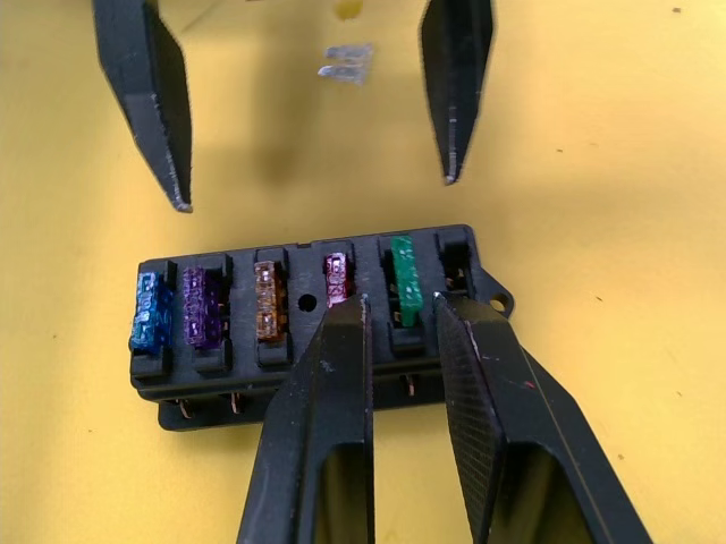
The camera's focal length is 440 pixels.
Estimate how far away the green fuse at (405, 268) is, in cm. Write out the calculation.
Real size ≈ 2.4 cm
Endpoints: (401, 235), (414, 324)
Apparent size = √((414 − 401)² + (324 − 235)²) = 90 px
Distance from the camera = focal length × real size / apparent size = 440 × 2.4 / 90 = 11.7 cm
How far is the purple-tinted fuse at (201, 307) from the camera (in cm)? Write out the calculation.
Real size ≈ 2.1 cm
Endpoints: (201, 267), (203, 348)
Apparent size = √((203 − 201)² + (348 − 267)²) = 81 px
Distance from the camera = focal length × real size / apparent size = 440 × 2.1 / 81 = 11.4 cm
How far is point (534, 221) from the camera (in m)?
0.144
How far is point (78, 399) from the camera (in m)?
0.133
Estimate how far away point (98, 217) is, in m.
0.153
